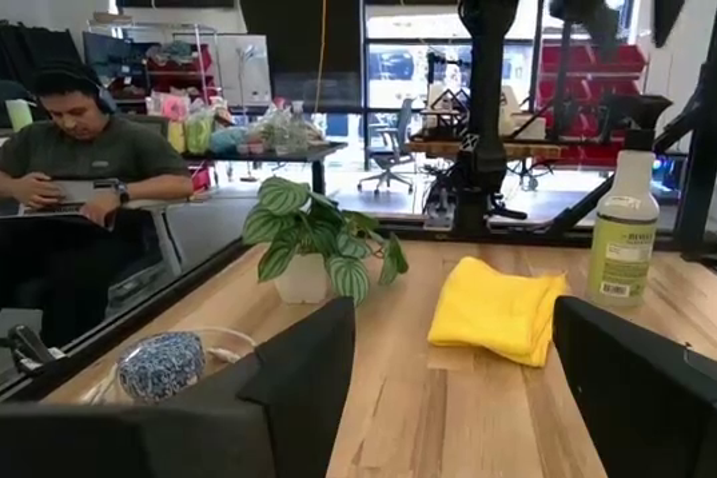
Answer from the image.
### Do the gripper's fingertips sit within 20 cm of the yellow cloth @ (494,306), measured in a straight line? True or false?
False

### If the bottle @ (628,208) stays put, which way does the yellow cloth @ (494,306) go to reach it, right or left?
right

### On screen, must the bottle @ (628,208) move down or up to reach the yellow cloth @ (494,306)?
down

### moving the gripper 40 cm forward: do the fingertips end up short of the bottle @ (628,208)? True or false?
False

